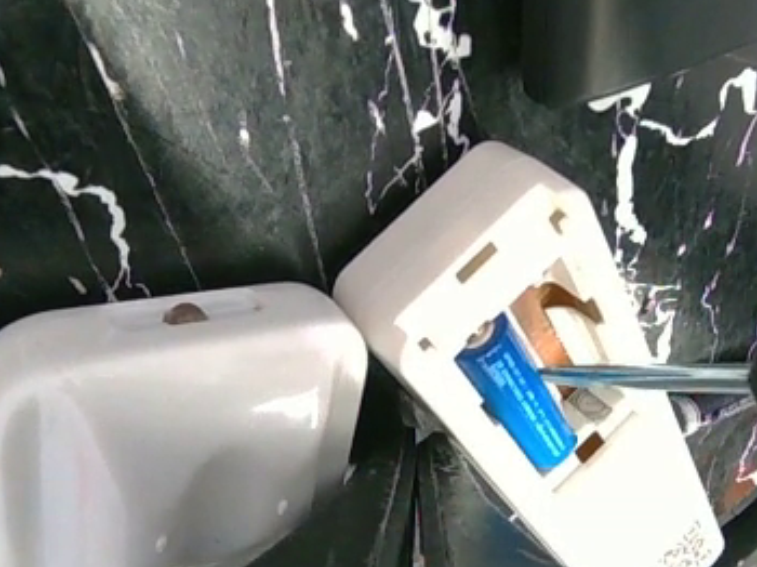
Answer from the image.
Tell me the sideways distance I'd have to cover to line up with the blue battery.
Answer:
right 1.3 cm
